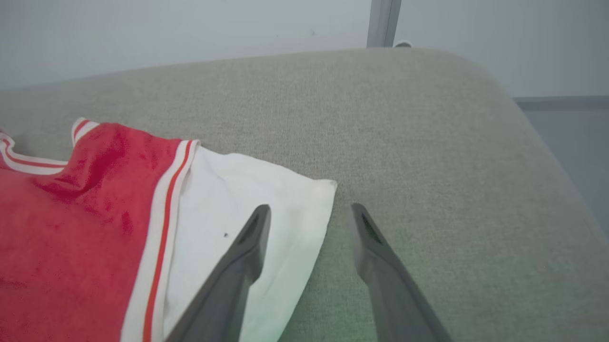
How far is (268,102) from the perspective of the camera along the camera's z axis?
232mm

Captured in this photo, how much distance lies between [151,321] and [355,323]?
0.363 ft

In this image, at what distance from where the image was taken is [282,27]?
1.297 feet

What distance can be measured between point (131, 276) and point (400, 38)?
543 millimetres

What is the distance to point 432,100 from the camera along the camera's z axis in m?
0.226

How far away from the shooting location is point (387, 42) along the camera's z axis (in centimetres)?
45.7

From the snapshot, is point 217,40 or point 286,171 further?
point 217,40

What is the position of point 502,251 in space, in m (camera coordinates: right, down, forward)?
(0.126, 0.052, 0.144)

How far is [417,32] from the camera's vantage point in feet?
1.471

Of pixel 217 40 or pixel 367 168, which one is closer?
pixel 367 168

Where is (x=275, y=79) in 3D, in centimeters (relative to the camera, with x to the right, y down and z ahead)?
(-3.0, -9.8, 25.5)

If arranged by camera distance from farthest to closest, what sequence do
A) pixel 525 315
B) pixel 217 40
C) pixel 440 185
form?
1. pixel 217 40
2. pixel 440 185
3. pixel 525 315

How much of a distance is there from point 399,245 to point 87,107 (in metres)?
0.342

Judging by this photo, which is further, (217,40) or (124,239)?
(217,40)

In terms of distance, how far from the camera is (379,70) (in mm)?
258

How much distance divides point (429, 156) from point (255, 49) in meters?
0.363

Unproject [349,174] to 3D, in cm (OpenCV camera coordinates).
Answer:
(3.5, 0.4, 17.8)

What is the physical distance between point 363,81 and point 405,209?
0.147 m

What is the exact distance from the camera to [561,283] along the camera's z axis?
0.433 ft

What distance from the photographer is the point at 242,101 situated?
9.25 inches

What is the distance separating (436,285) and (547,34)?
0.635 m

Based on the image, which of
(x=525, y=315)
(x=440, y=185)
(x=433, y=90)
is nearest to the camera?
(x=525, y=315)

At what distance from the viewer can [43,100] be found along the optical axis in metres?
0.276
